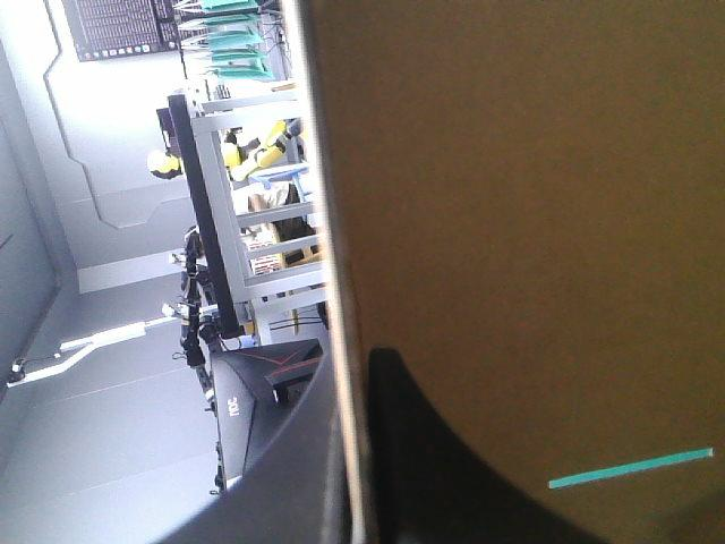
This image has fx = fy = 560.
Operator: what is distance between point 275,402 and point 506,492
[centimeters] A rough figure will do.
Robot: 182cm
Operator: How much extra distance from the camera does point 150,255 have compared with point 506,492, in centimeters? A rough figure will do.
Robot: 507cm
Operator: How big is the depth gap between point 170,438 and point 272,368, in centimeters? A rough figure will do.
Robot: 152cm
